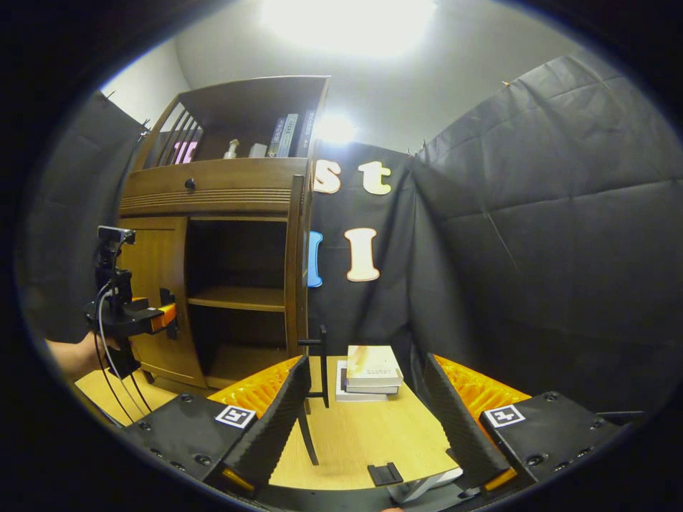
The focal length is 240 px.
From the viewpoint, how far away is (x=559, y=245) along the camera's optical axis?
370mm

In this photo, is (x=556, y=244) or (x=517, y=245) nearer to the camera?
(x=556, y=244)

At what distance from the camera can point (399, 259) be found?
120.9cm

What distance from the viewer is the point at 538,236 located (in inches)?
17.16

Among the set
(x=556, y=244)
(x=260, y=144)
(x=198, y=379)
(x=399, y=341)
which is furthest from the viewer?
(x=399, y=341)

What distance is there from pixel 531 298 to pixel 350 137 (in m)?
1.474

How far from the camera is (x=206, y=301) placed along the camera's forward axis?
470 mm

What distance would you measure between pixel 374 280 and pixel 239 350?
30.39 inches

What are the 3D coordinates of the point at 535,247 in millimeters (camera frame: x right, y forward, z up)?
(507, 446, 31)

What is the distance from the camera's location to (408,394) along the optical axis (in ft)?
1.914

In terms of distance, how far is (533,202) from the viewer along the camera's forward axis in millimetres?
451

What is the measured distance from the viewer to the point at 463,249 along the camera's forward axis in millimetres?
762

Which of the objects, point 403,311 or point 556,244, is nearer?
point 556,244

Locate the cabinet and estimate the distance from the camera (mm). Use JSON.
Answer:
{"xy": [223, 235], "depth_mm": 785}

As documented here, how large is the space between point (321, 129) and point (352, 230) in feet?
2.416

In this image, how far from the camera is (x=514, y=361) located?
0.469 meters

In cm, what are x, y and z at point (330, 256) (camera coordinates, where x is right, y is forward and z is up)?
(-6.0, 118.5, 0.0)

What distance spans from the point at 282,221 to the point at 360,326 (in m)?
0.885
